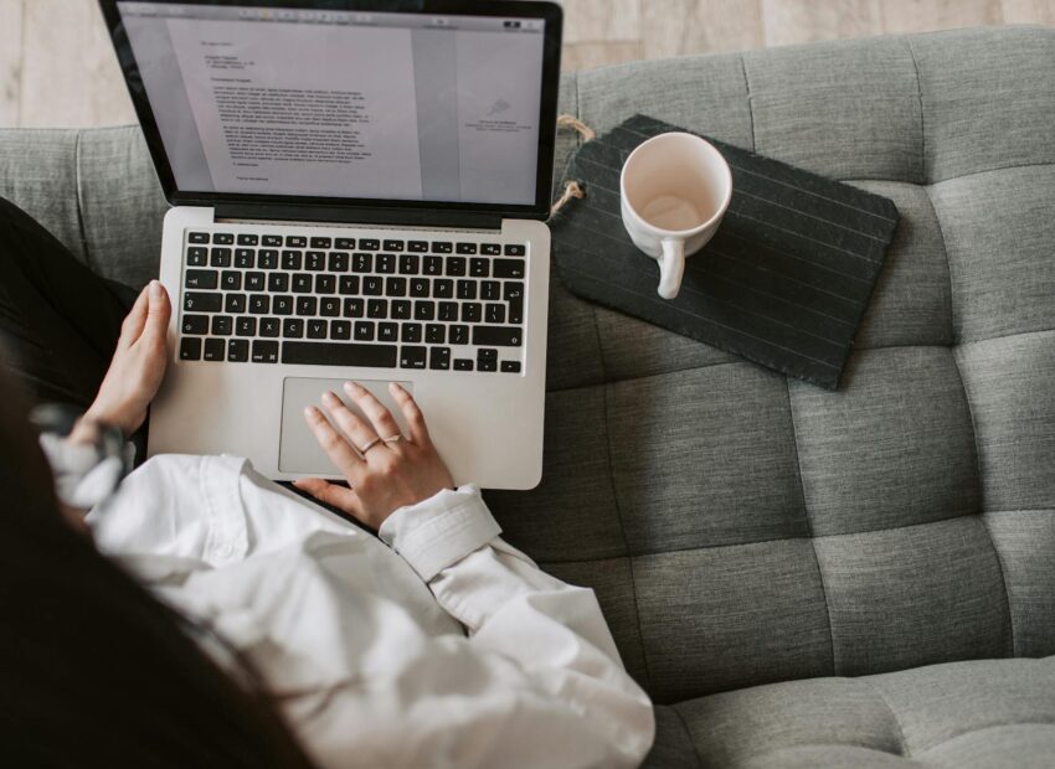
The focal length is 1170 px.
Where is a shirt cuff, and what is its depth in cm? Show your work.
Pixel: (439, 530)
Edge pixels: (390, 546), (490, 514)
Span in the image = √((490 - 390)² + (546 - 514)²) = 105 px
True span ≈ 8.0 cm
Distance from the camera = focal length × true span / span in the image = 1170 × 8.0 / 105 = 89.1 cm
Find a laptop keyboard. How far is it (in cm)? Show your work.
Pixel: (353, 300)
Edge pixels: (184, 295), (521, 308)
Span in the image = √((521 - 184)² + (308 - 295)²) = 337 px
True span ≈ 26.8 cm
Distance from the camera = focal length × true span / span in the image = 1170 × 26.8 / 337 = 93.0 cm
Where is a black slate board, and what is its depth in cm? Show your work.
Pixel: (749, 262)
Edge pixels: (555, 215), (870, 289)
Span in the image = √((870 - 555)² + (289 - 215)²) = 324 px
True span ≈ 27.0 cm
Distance from the camera = focal length × true span / span in the image = 1170 × 27.0 / 324 = 97.5 cm
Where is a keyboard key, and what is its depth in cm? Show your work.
Pixel: (339, 354)
Edge pixels: (282, 352), (395, 356)
Span in the image = √((395 - 282)² + (356 - 352)²) = 113 px
True span ≈ 9.0 cm
Distance from the camera = focal length × true span / span in the image = 1170 × 9.0 / 113 = 93.2 cm
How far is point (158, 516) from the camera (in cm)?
87.3
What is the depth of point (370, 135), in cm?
86.2
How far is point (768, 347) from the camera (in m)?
0.953
